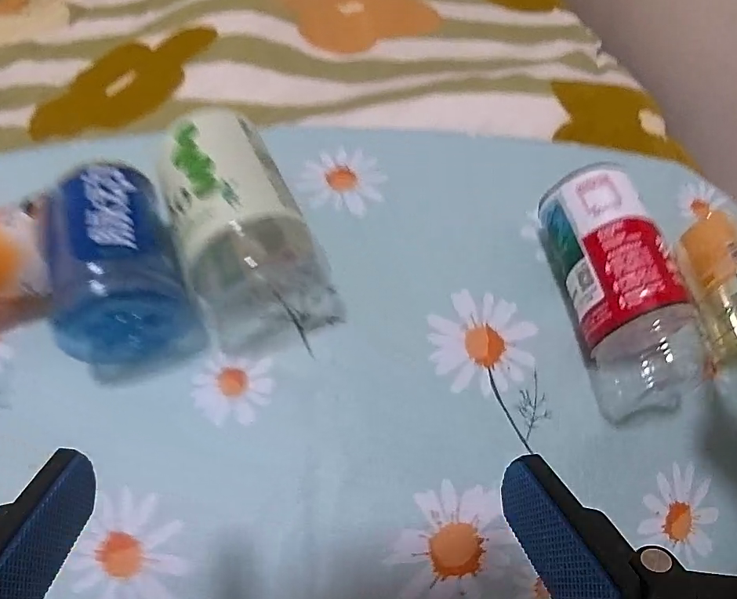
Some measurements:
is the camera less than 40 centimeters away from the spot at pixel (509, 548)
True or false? True
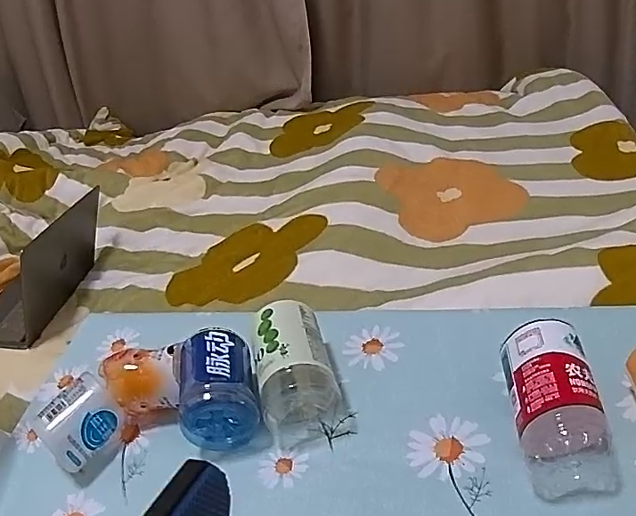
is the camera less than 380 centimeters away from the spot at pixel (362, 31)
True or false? True
